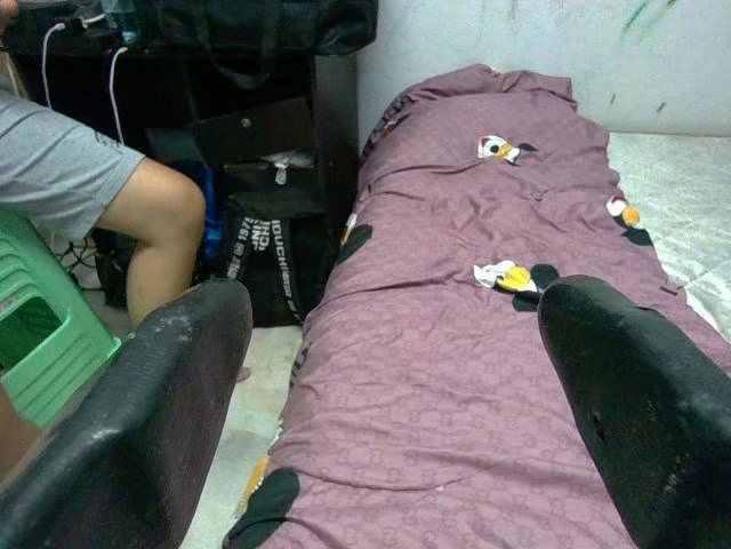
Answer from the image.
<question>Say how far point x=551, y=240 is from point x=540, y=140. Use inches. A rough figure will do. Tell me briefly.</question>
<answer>A straight line from point x=551, y=240 to point x=540, y=140 would be 15 in long.</answer>
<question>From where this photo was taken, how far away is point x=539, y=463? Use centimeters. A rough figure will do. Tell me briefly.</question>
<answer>Seen from the camera, point x=539, y=463 lies at a depth of 44 cm.</answer>
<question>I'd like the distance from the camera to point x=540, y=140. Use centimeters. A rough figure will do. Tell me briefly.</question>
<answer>Point x=540, y=140 sits 103 cm from the camera.</answer>
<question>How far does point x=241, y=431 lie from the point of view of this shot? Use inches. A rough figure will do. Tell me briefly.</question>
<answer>In this image, the depth of point x=241, y=431 is roughly 38 in.</answer>
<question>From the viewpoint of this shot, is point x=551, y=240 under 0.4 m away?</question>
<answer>no</answer>
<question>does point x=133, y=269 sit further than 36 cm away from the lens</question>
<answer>yes</answer>
